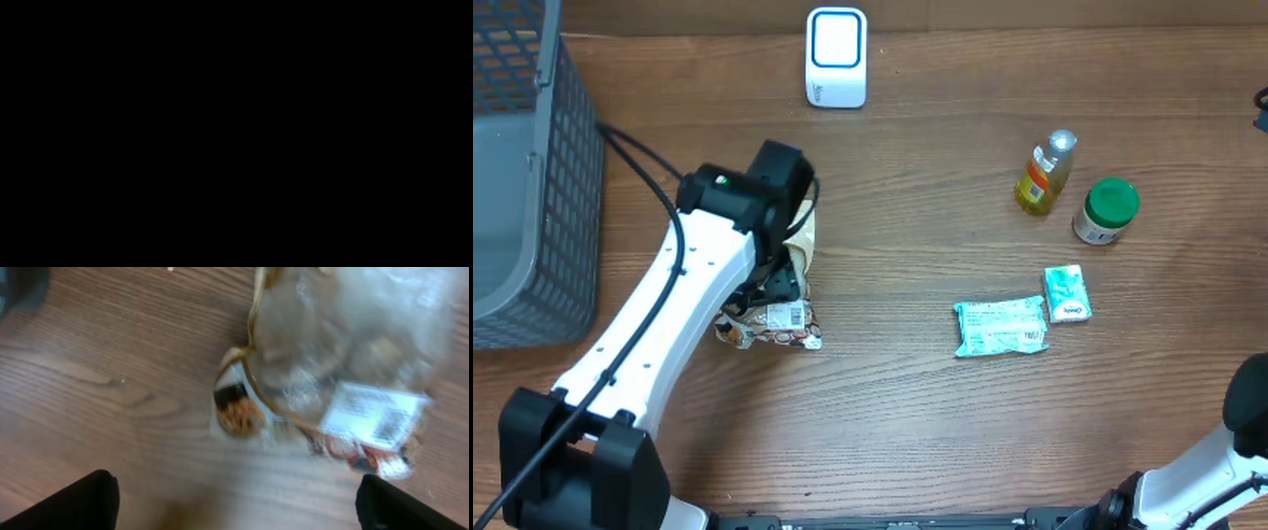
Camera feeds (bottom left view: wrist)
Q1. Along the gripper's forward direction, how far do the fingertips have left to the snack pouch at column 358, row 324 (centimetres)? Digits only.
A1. 10.3

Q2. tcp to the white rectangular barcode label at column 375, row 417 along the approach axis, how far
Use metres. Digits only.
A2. 0.067

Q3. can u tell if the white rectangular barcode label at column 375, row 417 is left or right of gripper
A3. right

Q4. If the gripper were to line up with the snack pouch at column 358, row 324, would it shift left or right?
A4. right

